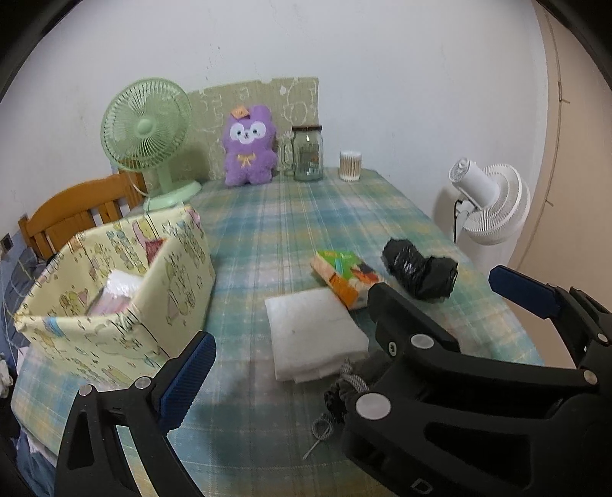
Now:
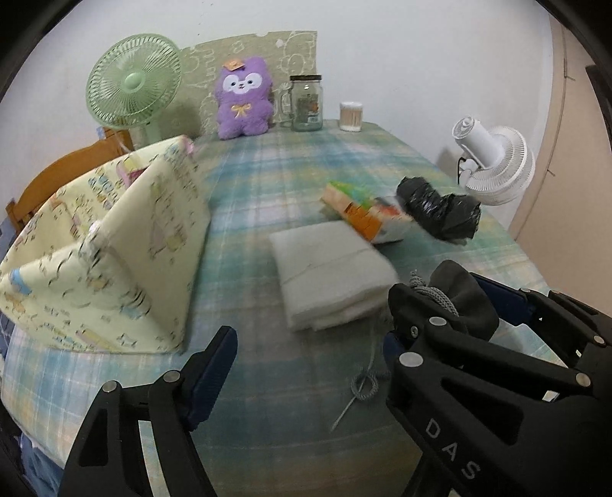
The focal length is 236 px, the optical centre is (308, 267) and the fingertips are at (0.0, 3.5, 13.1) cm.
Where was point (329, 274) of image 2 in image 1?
[310, 339]
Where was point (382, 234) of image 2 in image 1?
[360, 301]
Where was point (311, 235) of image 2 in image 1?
[299, 301]
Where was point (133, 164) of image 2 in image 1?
[148, 230]
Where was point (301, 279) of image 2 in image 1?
[287, 340]
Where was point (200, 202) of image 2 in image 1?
[206, 266]
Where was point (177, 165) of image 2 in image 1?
[187, 238]
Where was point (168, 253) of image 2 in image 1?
[181, 317]
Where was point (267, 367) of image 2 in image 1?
[258, 409]
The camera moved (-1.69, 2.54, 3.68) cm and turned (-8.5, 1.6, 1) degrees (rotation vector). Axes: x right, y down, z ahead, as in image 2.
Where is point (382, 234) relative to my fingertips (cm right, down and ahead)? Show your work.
Same point in image 1: (360, 301)
Lens distortion: too large to triangulate
Estimated depth ≈ 17.9 cm
Right of the camera ≈ 5.9 cm
Down from the camera ≈ -2.6 cm
Offset = (right, down, depth) − fingertips = (5.9, -2.6, 17.9) − (0.0, 3.5, 13.1) = (5.9, -6.1, 4.8) cm
Between the fingers? no
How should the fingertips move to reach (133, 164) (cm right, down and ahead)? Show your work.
Same point in image 1: (148, 230)
Lens distortion: too large to triangulate
Estimated depth ≈ 16.3 cm
Right of the camera ≈ -16.7 cm
Down from the camera ≈ -9.8 cm
Offset = (right, down, depth) − fingertips = (-16.7, -9.8, 16.3) − (0.0, 3.5, 13.1) = (-16.7, -13.3, 3.2) cm
Between the fingers? no
